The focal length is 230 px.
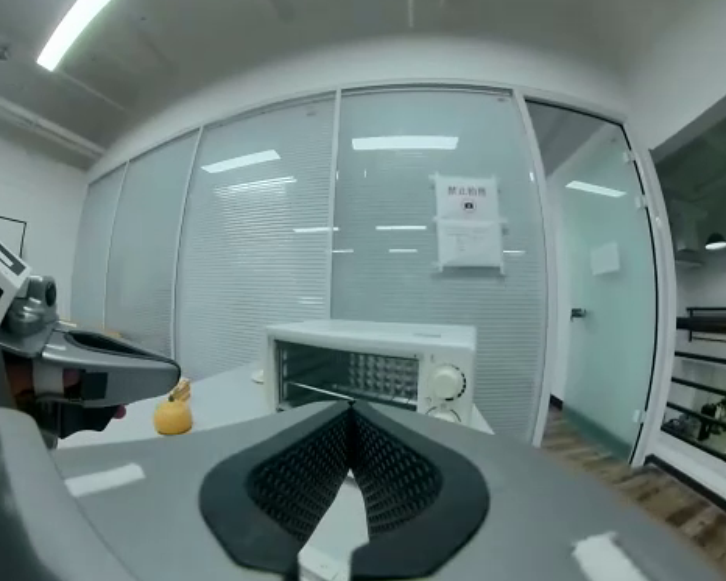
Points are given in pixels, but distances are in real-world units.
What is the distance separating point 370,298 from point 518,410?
92.0 cm

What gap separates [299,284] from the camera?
115.6cm

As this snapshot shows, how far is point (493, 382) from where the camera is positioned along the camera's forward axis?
0.989 m

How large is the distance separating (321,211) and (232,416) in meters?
0.988

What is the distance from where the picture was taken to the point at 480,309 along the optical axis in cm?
102.1

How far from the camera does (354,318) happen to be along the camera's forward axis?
3.650ft

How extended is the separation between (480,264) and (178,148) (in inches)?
89.40

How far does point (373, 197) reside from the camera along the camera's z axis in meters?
1.128

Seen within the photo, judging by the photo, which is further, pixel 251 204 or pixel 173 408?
pixel 251 204

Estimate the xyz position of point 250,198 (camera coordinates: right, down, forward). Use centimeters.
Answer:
(-65.8, -53.9, 123.5)

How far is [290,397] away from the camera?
50.8 cm

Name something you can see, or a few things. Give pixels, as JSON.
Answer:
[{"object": "oven", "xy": [377, 362]}]

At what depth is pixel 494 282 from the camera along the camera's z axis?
101.5cm

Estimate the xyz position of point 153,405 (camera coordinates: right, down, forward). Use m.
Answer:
(-0.617, 0.344, 0.507)

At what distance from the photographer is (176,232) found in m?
1.313

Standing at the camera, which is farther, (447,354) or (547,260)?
(547,260)

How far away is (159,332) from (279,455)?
1872 mm
